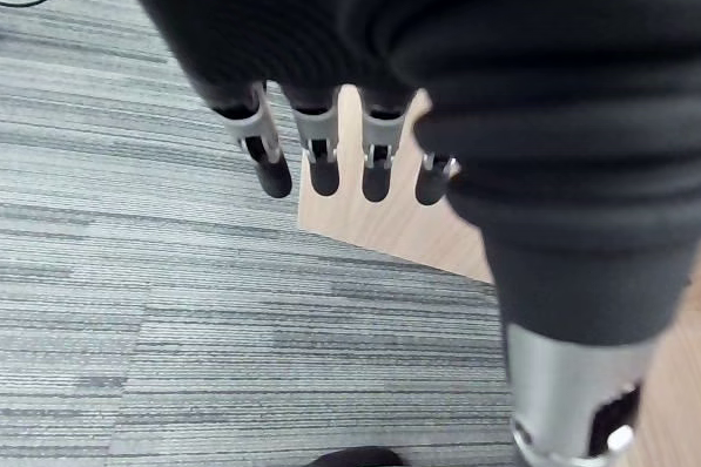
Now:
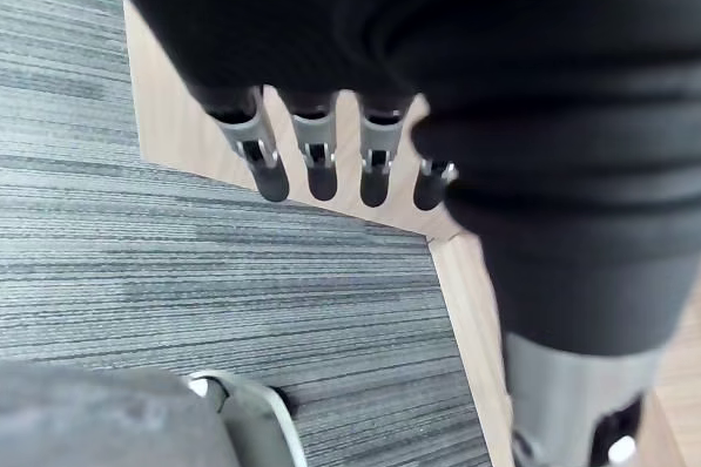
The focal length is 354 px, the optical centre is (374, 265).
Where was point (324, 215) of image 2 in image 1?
[442, 274]
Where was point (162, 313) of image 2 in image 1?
[300, 360]
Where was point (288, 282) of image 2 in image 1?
[406, 339]
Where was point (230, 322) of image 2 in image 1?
[354, 374]
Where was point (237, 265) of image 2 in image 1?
[362, 320]
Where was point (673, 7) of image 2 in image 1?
on the gripper
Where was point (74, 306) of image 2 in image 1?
[236, 348]
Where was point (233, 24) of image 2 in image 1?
on the gripper
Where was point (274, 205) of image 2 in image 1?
[396, 264]
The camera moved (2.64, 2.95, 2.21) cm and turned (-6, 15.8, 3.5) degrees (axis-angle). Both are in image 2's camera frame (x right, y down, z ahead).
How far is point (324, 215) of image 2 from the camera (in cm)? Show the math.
Same point in image 1: (442, 274)
Lens distortion: small
With the camera's turn undone = (442, 274) rotated by (6, -15.8, -3.5) degrees = (343, 236)
Parallax in y = 236 − 215 = 21 px
Pixels from centre = 236 − 265 = -29 px
Depth = (focal length × move down − pixels from centre × move ahead) / parallax = (354 × 2.95 − (-29) × 2.21) / 21 = (1044.3 − (-64.09)) / 21 = 1108.39 / 21 = 52.8 cm
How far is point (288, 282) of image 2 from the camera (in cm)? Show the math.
Same point in image 1: (406, 339)
Lens distortion: small
With the camera's turn undone = (406, 339) rotated by (6, -15.8, -3.5) degrees = (311, 302)
Parallax in x = 311 − 288 = 23 px
Pixels from centre = 311 − 374 = -63 px
Depth = (focal length × move right − pixels from centre × move ahead) / parallax = (354 × 2.64 − (-63) × 2.21) / 23 = (934.56 − (-139.23)) / 23 = 1073.79 / 23 = 46.7 cm
